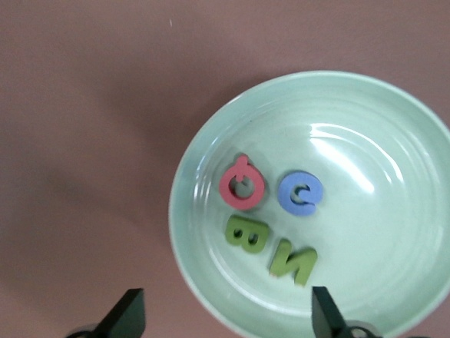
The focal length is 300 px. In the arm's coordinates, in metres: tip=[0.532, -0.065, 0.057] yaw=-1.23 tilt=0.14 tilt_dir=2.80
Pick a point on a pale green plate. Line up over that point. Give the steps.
Pale green plate: at (389, 230)
Where the gripper would land: (239, 249)
Offset right in the picture ≈ 0.106 m
Offset up in the picture ≈ 0.017 m
Picture right, in the arm's axes = (cos(yaw), sin(yaw)) = (cos(-1.23), sin(-1.23)) = (0.334, -0.942)
Picture up, in the arm's axes = (-sin(yaw), cos(yaw)) = (0.942, 0.334)
Move = offset right × picture right + offset up × picture up = 0.106 × (0.334, -0.942) + 0.017 × (0.942, 0.334) = (0.051, -0.094) m
Goal = tip + move = (0.532, -0.065) + (0.051, -0.094) = (0.583, -0.159) m
Length of the move = √(0.051² + (-0.094)²) = 0.107 m
Already lined up (within 0.02 m)? 0.107 ≥ 0.02, so no
